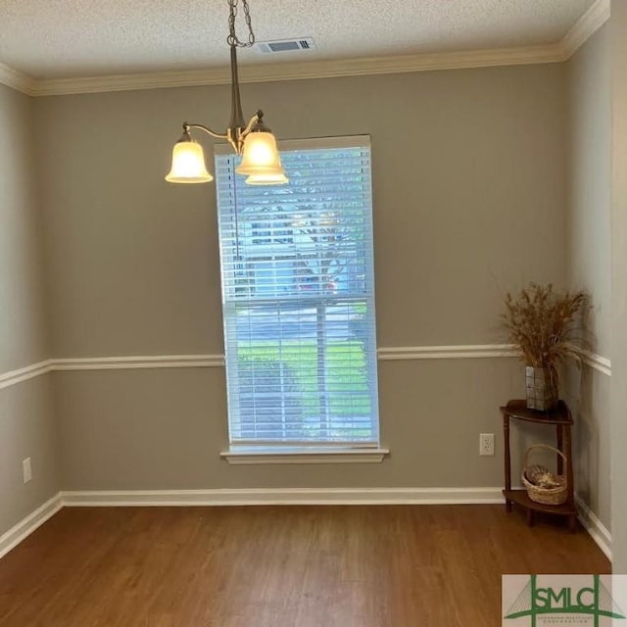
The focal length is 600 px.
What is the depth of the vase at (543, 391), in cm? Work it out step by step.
Endpoints: (541, 367), (541, 411)
Real size ≈ 22.0 cm
Size in pixels = 411 − 367 = 44 px
Distance = focal length × real size ÷ size in pixels = 600 × 22.0 ÷ 44 = 300.0 cm
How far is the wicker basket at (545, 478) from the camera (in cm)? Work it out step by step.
Endpoints: (545, 444), (545, 505)
Real size ≈ 30.3 cm
Size in pixels = 505 − 444 = 61 px
Distance = focal length × real size ÷ size in pixels = 600 × 30.3 ÷ 61 = 298.0 cm
